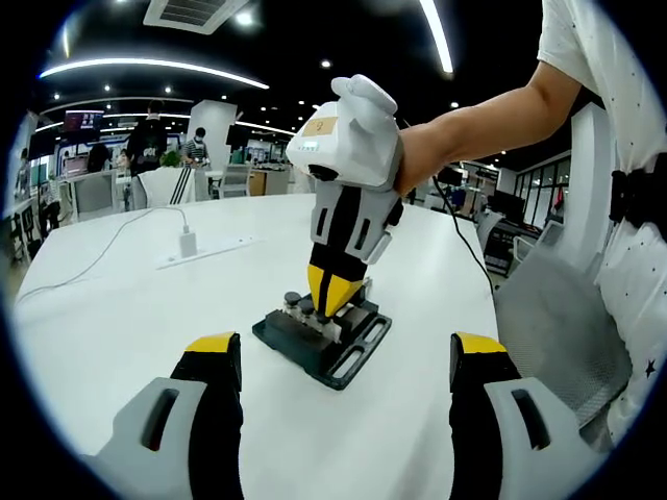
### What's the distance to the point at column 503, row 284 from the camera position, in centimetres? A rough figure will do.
That's 41cm.

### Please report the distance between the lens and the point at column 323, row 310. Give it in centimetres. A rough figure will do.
I'd say 22cm.

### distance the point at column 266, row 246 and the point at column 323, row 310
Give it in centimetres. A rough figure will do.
About 36cm.

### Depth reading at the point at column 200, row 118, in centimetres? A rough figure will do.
Around 415cm.

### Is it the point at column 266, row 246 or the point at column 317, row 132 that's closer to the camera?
the point at column 317, row 132

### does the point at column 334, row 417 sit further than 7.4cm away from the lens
yes

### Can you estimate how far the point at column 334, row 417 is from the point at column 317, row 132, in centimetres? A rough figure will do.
Best guess: 23cm.

